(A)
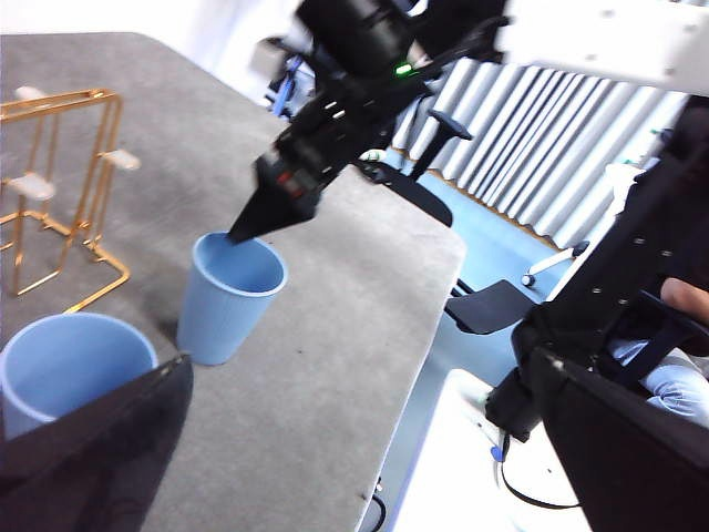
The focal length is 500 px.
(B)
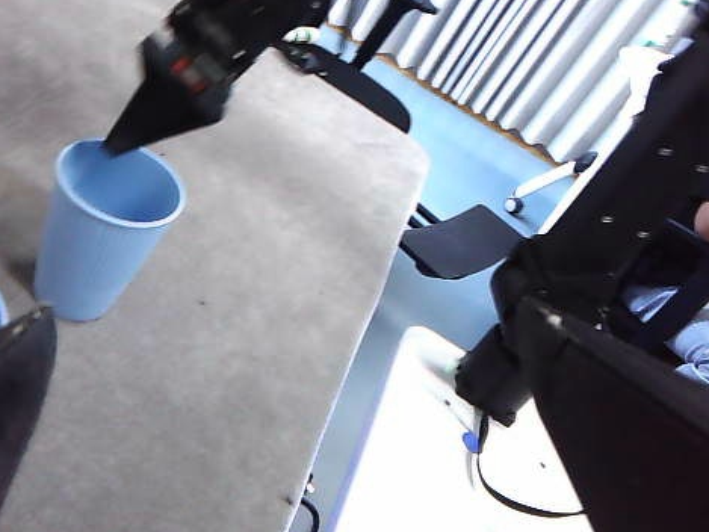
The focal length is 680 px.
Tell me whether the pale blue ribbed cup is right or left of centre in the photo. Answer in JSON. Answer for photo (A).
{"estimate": "left"}
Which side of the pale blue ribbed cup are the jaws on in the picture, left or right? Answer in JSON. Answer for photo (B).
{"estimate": "right"}
